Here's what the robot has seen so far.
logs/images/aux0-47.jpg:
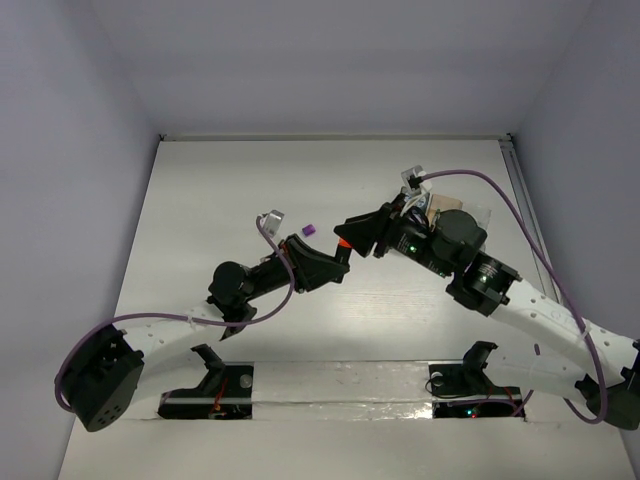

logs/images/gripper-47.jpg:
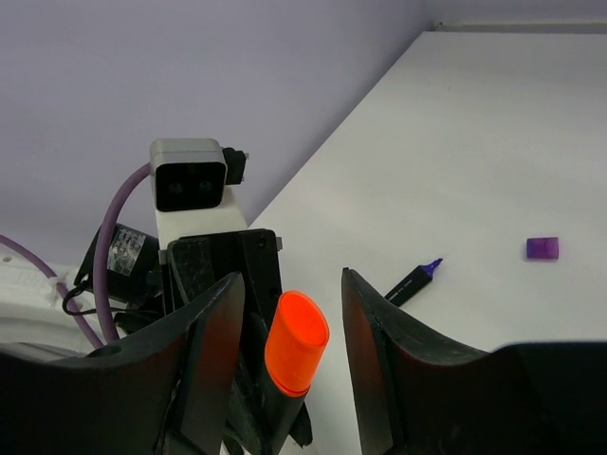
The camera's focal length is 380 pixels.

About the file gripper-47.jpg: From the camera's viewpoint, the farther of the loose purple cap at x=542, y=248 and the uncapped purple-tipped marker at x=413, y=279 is the uncapped purple-tipped marker.
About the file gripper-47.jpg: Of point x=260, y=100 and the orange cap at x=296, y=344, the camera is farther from point x=260, y=100.
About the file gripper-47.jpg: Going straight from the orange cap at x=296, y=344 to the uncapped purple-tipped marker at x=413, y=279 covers 37.3 cm.
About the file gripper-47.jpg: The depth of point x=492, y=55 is 63.5 cm.
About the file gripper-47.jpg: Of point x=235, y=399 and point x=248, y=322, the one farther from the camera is point x=248, y=322.
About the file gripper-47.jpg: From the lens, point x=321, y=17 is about 69.6 cm away.
